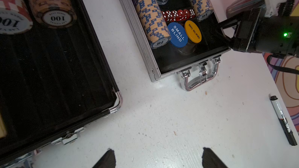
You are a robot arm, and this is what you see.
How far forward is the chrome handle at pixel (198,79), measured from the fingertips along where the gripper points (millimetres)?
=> 163mm
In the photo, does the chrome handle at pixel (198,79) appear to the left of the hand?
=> Nope
